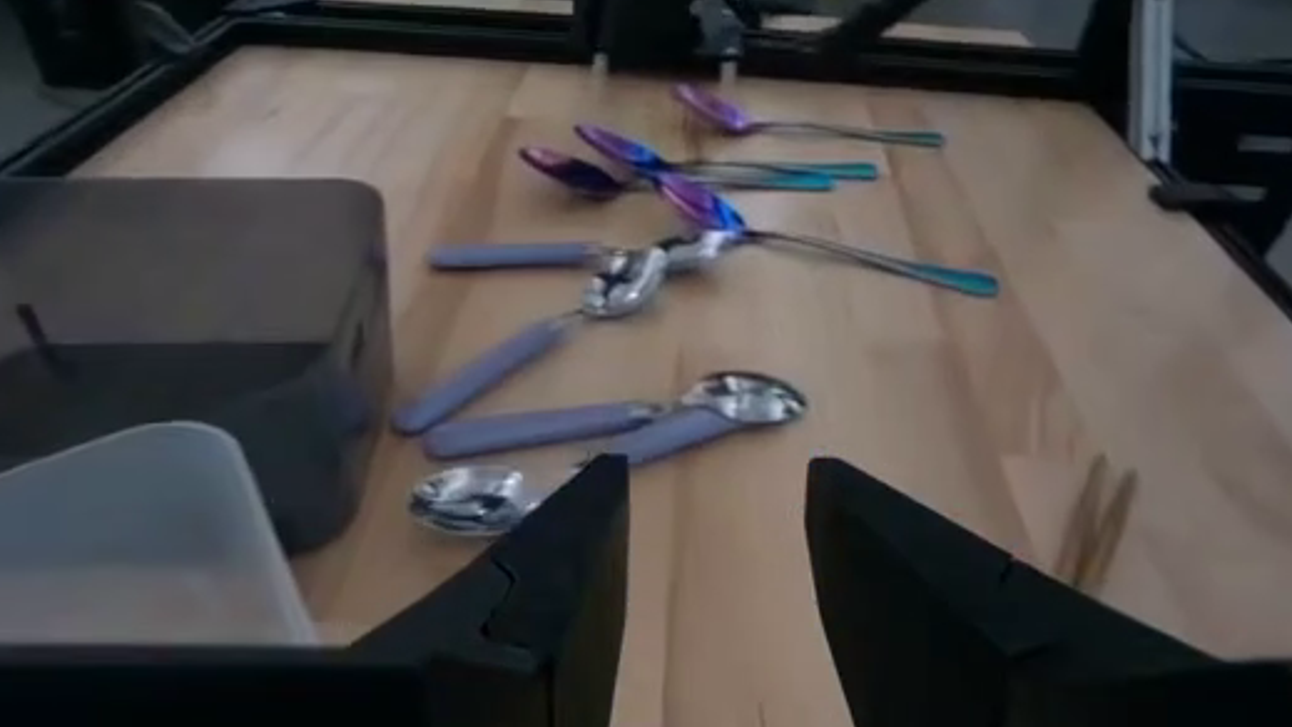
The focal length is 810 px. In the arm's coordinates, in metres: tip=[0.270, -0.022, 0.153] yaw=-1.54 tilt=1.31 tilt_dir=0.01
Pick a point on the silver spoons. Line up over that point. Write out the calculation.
Silver spoons: at (598, 414)
Spot straight below the gripper: below the picture
Gap right in the picture: about -0.027 m
Gap up in the picture: about 0.194 m
Picture right, in the arm's axes = (cos(yaw), sin(yaw)) = (cos(-1.54), sin(-1.54)) = (0.031, -1.000)
Picture up, in the arm's axes = (-sin(yaw), cos(yaw)) = (1.000, 0.031)
Move = gap right * picture right + gap up * picture up = -0.027 * (0.031, -1.000) + 0.194 * (1.000, 0.031) = (0.193, 0.033) m
Target = tip + move = (0.270, -0.022) + (0.193, 0.033) = (0.463, 0.011) m
Length of the move = sqrt(0.193^2 + 0.033^2) = 0.196 m
Lined up to begin with (within 0.02 m)? 0.196 >= 0.02, so no
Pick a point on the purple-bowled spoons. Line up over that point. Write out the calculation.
Purple-bowled spoons: at (705, 205)
Spot straight below the gripper: below the picture
Gap right in the picture: about 0.025 m
Gap up in the picture: about 0.354 m
Picture right, in the arm's axes = (cos(yaw), sin(yaw)) = (cos(-1.54), sin(-1.54)) = (0.031, -1.000)
Picture up, in the arm's axes = (-sin(yaw), cos(yaw)) = (1.000, 0.031)
Move = gap right * picture right + gap up * picture up = 0.025 * (0.031, -1.000) + 0.354 * (1.000, 0.031) = (0.355, -0.014) m
Target = tip + move = (0.270, -0.022) + (0.355, -0.014) = (0.625, -0.036) m
Length of the move = sqrt(0.355^2 + (-0.014)^2) = 0.355 m
Lined up to begin with (within 0.02 m)? 0.355 >= 0.02, so no
